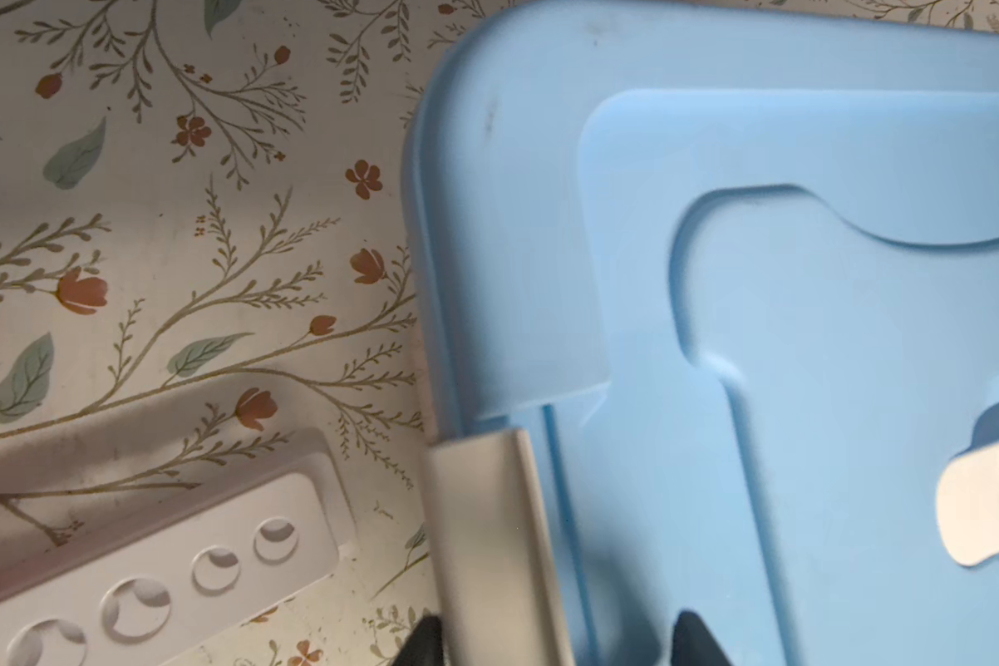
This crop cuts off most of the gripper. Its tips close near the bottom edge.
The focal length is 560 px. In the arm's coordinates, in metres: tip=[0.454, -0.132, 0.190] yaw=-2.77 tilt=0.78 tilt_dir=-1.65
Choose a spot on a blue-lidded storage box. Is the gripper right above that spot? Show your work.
Blue-lidded storage box: at (880, 311)
Going straight down, the gripper lands at: (553, 650)
Error right in the picture ≈ 0.083 m
Error up in the picture ≈ 0.062 m
Picture right, in the arm's axes = (cos(yaw), sin(yaw)) = (cos(-2.77), sin(-2.77)) = (-0.932, -0.363)
Picture up, in the arm's axes = (-sin(yaw), cos(yaw)) = (0.363, -0.932)
Move = error right · picture right + error up · picture up = 0.083 · (-0.932, -0.363) + 0.062 · (0.363, -0.932) = (-0.055, -0.088) m
New position = tip + move = (0.454, -0.132) + (-0.055, -0.088) = (0.399, -0.220) m
Length of the move = √((-0.055)² + (-0.088)²) = 0.104 m
Lined up (within 0.02 m)? 0.104 ≥ 0.02, so no
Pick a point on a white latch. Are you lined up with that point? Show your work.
White latch: at (494, 563)
Going straight down, the gripper lands at: (553, 650)
Error right in the picture ≈ -0.013 m
Error up in the picture ≈ 0.015 m
Picture right, in the arm's axes = (cos(yaw), sin(yaw)) = (cos(-2.77), sin(-2.77)) = (-0.932, -0.363)
Picture up, in the arm's axes = (-sin(yaw), cos(yaw)) = (0.363, -0.932)
Move = error right · picture right + error up · picture up = -0.013 · (-0.932, -0.363) + 0.015 · (0.363, -0.932) = (0.018, -0.009) m
New position = tip + move = (0.454, -0.132) + (0.018, -0.009) = (0.472, -0.141) m
Length of the move = √(0.018² + (-0.009)²) = 0.02012 m
Lined up (within 0.02 m)? 0.02012 ≥ 0.02, so no
